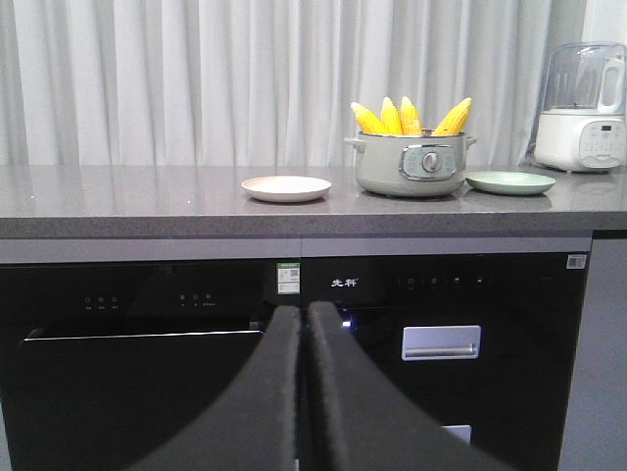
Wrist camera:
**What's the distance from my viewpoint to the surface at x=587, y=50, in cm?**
141.5 cm

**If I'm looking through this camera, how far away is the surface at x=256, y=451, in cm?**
6.2 cm

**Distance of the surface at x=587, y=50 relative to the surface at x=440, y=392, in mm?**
1069 mm

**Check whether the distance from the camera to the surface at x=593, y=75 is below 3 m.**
yes

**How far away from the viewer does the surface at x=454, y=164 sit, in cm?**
100.5 cm

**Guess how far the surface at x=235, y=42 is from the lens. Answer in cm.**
142.7 cm

